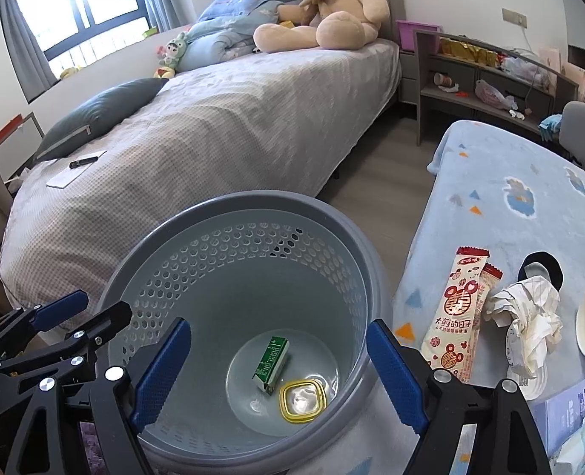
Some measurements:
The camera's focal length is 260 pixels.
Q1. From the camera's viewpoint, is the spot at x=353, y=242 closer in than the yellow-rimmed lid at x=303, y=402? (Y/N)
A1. Y

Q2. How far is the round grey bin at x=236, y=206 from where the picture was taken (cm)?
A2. 28.0

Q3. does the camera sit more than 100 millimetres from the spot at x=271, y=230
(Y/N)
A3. Y

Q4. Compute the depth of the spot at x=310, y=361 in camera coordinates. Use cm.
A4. 36.4

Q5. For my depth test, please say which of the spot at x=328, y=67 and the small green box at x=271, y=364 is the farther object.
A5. spot at x=328, y=67

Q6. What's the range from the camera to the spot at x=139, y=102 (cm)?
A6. 65.0

